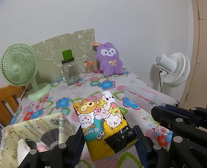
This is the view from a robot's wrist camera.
Prompt: Estimate how far from the lens the cartoon tissue pack at 102,125 is.
Response: 9.8 cm

Prompt: Estimate the distance from the camera to the fabric basket at 24,133.
Response: 20.4 cm

Prompt: the depth at the point at 171,81?
Response: 63.4 cm

Prompt: Estimate depth: the point at 134,49.
Response: 72.0 cm

